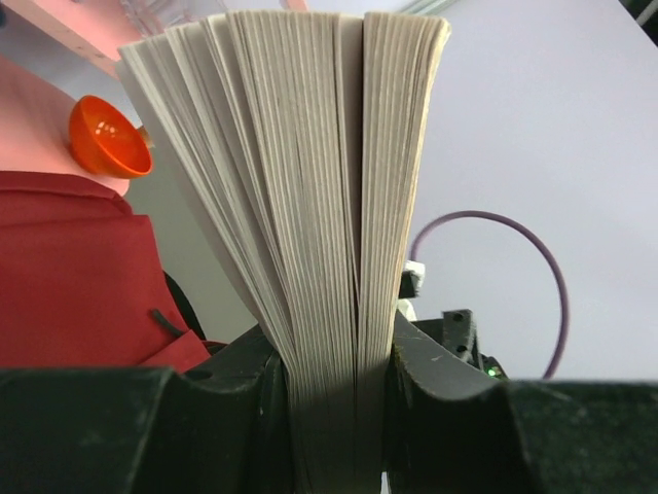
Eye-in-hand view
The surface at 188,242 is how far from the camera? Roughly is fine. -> Roughly 0.72 m.
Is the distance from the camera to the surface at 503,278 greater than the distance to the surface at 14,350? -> Yes.
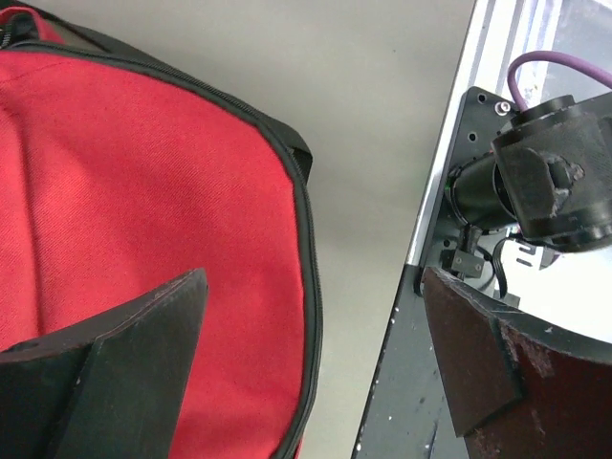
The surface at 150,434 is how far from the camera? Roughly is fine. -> Roughly 0.10 m.
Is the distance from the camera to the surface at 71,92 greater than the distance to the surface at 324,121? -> No.
